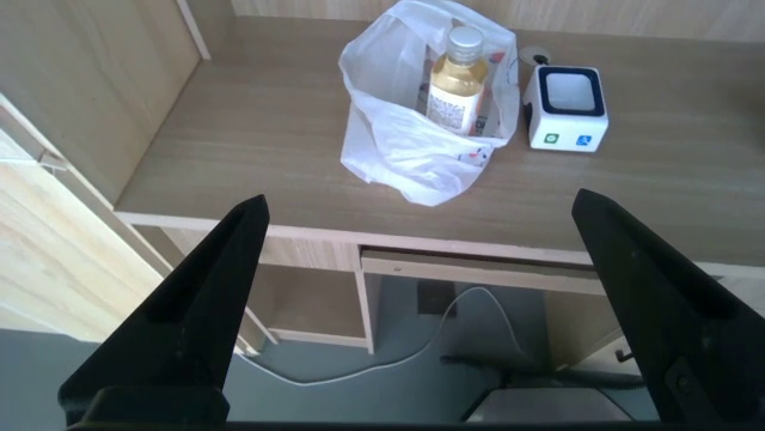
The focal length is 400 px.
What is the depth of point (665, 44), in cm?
69.9
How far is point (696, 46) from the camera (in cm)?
69.7
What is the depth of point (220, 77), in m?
0.652
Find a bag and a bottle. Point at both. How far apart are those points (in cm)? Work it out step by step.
Bag: at (402, 153), depth ≈ 46.5 cm
Bottle: at (460, 67), depth ≈ 42.9 cm
Gap in the image plane ≈ 10.7 cm
Depth gap = 46.5 - 42.9 = 3.6 cm
Total distance = √(gap in the image plane² + depth gap²) = √(10.7² + 3.6²) = 11.3 cm
